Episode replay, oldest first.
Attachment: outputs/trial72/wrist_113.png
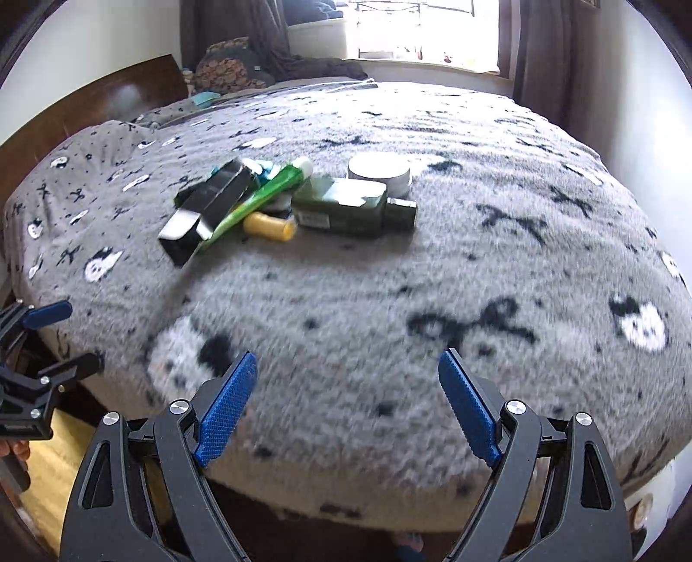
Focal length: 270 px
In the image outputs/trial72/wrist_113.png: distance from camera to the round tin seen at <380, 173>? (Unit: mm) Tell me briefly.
242 millimeters, roughly.
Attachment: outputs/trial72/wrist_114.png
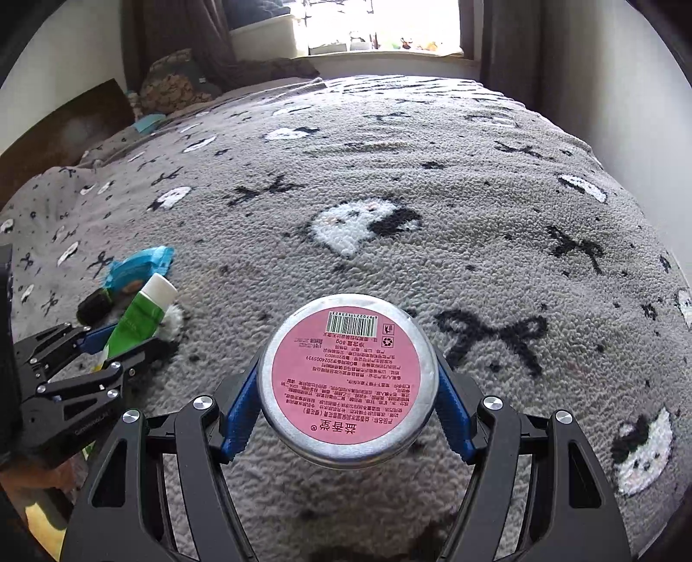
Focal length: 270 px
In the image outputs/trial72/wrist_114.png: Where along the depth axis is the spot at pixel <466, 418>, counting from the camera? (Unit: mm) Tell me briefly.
It's 69 millimeters away.
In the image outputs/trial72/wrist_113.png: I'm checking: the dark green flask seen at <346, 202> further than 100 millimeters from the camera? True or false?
true
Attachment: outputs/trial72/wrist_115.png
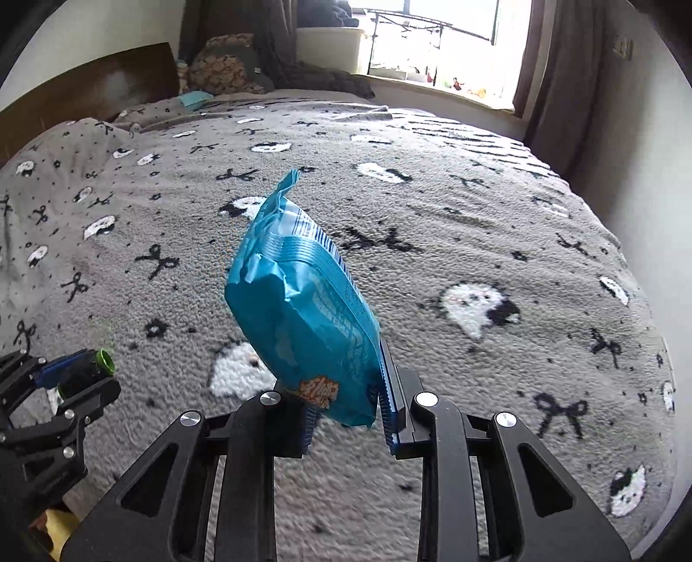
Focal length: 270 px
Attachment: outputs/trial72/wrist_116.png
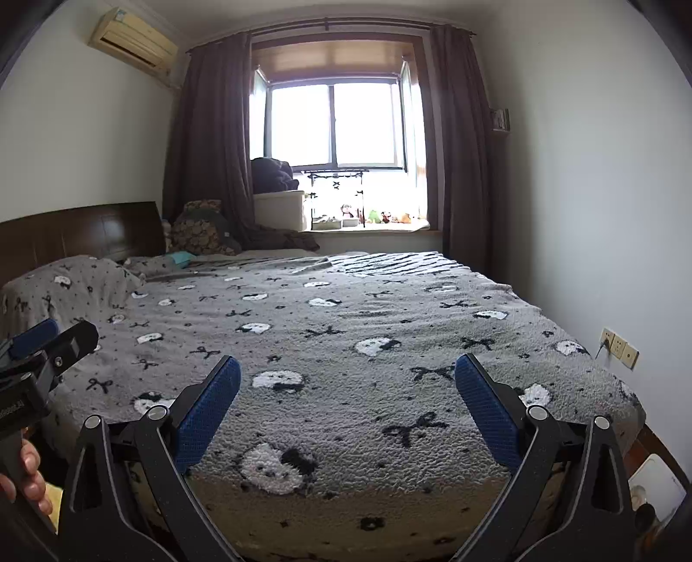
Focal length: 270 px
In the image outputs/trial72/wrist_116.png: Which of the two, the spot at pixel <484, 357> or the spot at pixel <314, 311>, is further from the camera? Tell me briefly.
The spot at pixel <314, 311> is farther.
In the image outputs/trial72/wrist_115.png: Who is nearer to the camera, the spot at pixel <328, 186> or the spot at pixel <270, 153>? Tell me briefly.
Going with the spot at pixel <328, 186>.
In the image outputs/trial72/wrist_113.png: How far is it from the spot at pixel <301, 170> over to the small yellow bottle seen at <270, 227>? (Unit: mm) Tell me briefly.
Roughly 98 millimeters in a straight line.
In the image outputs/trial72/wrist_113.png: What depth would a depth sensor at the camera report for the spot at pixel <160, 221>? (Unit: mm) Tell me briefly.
About 276 millimeters from the camera.
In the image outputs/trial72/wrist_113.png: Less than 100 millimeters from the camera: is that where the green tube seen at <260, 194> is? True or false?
false
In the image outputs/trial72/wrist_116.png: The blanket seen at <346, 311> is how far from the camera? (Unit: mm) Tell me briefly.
718 millimeters.
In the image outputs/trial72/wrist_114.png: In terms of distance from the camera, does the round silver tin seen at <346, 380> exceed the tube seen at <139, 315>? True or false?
false
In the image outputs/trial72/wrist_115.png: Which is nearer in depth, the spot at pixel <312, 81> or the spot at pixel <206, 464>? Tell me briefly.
The spot at pixel <206, 464>.
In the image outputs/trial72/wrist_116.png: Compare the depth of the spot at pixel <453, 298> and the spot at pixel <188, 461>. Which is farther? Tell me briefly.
the spot at pixel <453, 298>
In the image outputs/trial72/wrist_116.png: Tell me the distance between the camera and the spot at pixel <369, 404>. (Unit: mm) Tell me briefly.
Depth: 362 millimeters.
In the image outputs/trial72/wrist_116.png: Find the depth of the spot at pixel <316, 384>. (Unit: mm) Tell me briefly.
Close to 421 millimeters.
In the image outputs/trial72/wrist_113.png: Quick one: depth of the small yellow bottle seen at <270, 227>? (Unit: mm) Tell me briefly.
221 millimeters from the camera.
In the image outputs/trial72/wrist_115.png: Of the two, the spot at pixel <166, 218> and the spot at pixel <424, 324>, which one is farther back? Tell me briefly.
The spot at pixel <166, 218>.
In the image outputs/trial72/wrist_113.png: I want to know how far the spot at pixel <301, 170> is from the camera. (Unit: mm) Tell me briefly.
It's 277 millimeters away.
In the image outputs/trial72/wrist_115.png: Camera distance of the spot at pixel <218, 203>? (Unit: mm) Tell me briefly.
The camera is 352 millimeters from the spot at pixel <218, 203>.
